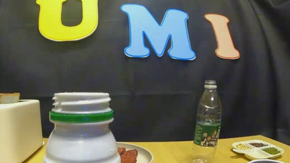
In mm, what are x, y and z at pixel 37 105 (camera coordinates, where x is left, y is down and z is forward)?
(289, 70, 433)

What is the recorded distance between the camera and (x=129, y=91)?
0.771 meters

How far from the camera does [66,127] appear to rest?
0.089 m

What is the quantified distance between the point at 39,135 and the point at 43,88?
325mm

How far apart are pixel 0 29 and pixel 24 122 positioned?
2.120 ft

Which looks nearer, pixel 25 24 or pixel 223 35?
pixel 25 24

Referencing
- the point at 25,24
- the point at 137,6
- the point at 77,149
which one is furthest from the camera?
the point at 137,6

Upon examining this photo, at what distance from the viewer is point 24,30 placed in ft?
2.242

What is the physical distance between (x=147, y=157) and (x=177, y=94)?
19.01 inches

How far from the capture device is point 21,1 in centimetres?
70.0

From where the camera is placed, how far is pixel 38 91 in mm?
671

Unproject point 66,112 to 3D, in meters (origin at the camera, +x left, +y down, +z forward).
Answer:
(0.041, 0.019, 0.089)

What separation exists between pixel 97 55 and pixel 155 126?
1.410 ft

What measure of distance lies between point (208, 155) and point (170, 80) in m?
0.494

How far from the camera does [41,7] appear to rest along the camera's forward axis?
72.4 cm

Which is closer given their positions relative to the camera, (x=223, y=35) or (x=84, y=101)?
(x=84, y=101)

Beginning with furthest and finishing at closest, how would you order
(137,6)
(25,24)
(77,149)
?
(137,6), (25,24), (77,149)

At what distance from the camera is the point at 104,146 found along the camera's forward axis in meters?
0.094

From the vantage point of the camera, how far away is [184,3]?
0.907 meters

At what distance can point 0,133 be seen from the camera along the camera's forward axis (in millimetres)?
265

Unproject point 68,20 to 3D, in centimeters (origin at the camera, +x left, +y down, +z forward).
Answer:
(32.0, -33.7, 75.0)

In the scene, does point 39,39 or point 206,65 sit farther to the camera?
point 206,65

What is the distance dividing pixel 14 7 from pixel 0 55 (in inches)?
12.28
